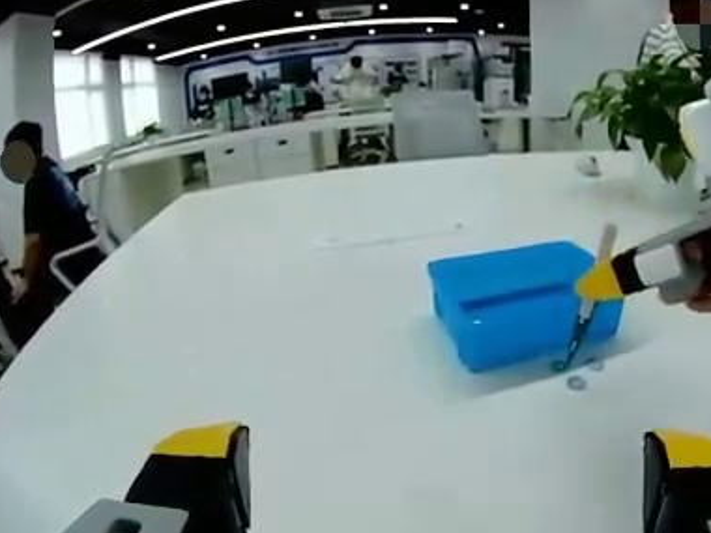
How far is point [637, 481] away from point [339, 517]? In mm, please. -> I'd say 188mm.
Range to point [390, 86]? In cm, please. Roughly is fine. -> About 476cm.
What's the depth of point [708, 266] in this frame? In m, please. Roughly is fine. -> I'd say 0.17m.
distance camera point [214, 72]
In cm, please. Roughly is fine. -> 508cm from the camera.
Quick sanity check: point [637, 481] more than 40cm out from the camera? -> no
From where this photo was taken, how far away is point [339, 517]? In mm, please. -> Depth: 210mm.
